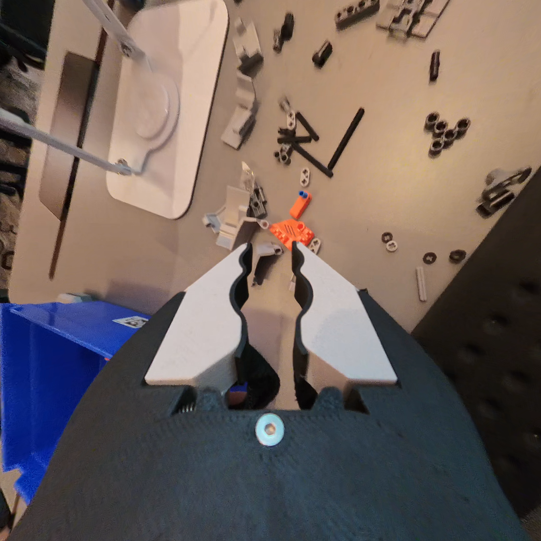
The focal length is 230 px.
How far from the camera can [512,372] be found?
129 mm

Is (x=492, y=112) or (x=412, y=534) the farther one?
(x=492, y=112)

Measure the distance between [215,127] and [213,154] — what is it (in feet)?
0.091

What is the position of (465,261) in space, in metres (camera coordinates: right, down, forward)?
(0.129, -0.006, 0.152)

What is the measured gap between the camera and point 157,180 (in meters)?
0.281

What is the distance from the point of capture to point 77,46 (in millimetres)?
353

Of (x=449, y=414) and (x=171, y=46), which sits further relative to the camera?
(x=171, y=46)

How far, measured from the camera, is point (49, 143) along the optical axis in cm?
20.1

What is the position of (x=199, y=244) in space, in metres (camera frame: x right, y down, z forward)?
(-0.079, -0.030, 0.260)

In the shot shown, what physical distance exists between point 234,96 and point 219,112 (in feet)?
0.072

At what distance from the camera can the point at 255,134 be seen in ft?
0.721

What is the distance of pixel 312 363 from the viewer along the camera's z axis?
0.069 metres

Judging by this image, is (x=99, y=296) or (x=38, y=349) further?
(x=99, y=296)

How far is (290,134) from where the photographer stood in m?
0.200

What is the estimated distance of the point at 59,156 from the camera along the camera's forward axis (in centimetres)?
39.4

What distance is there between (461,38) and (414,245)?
0.440ft

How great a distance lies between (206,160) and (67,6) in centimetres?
40.1
